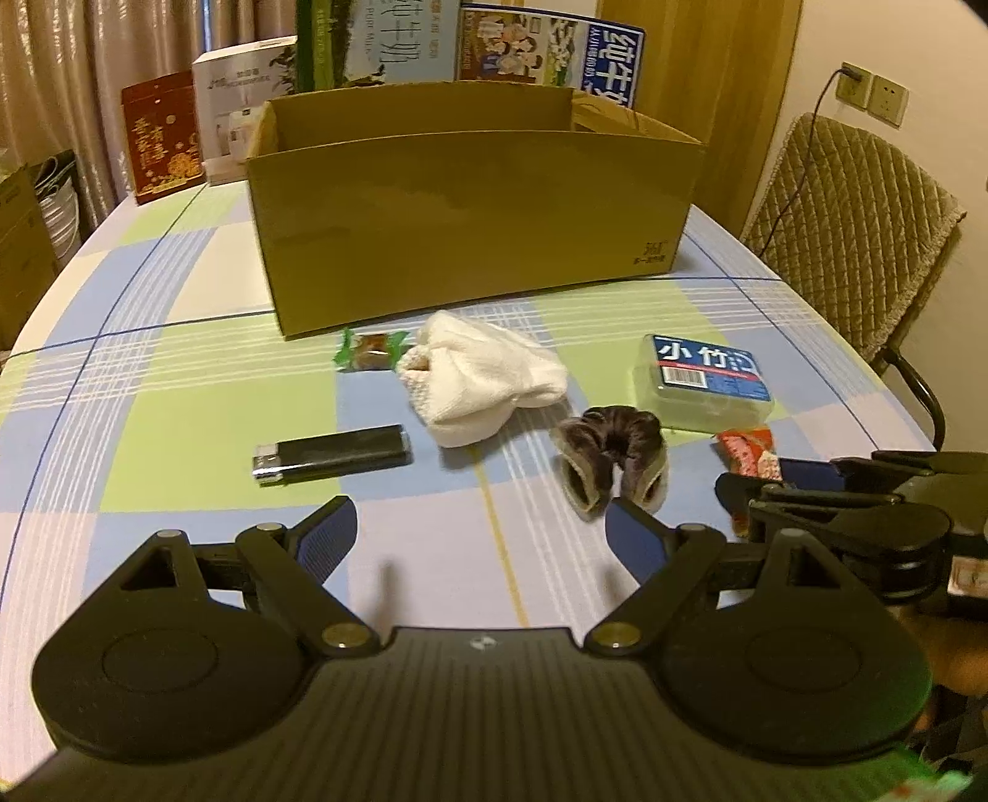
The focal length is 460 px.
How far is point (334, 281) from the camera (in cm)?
28.0
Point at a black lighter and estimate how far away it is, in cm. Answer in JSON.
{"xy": [333, 453], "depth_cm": 22.3}
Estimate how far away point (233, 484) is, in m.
0.212
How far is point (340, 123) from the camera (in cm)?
37.9
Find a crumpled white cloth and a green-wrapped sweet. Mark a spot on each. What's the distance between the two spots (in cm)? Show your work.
Crumpled white cloth: pixel (481, 382), depth ≈ 21.7 cm
Green-wrapped sweet: pixel (370, 351), depth ≈ 27.6 cm
Difference across the image ≈ 7.1 cm
Depth difference = 27.6 - 21.7 = 5.9 cm
Total distance = √(difference across the image² + depth difference²) = √(7.1² + 5.9²) = 9.2 cm
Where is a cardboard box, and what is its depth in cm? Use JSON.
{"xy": [469, 210], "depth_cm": 27.9}
